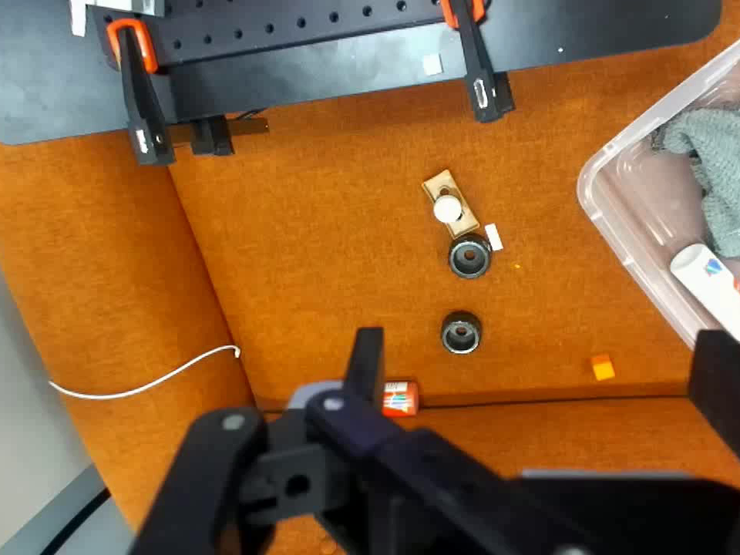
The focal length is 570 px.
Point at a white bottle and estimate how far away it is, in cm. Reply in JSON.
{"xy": [717, 292], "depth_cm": 71.7}
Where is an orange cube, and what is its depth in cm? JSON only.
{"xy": [601, 368], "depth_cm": 83.0}
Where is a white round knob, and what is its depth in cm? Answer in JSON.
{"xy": [449, 209], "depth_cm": 74.3}
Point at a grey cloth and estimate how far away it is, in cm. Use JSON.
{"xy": [738, 176], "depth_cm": 65.5}
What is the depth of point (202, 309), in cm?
86.4
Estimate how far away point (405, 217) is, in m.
0.793
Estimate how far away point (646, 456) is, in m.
0.764
